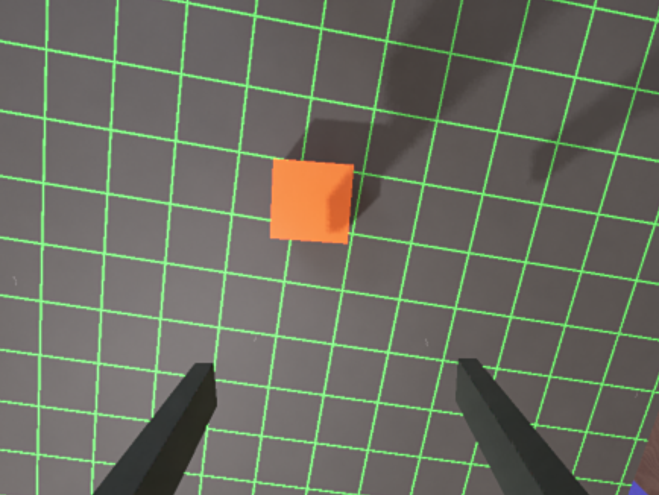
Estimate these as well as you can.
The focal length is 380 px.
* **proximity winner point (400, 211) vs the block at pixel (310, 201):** block at pixel (310, 201)
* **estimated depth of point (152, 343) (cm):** 20.2
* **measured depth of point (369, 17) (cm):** 17.0
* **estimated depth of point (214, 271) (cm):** 19.4
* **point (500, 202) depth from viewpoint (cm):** 18.6
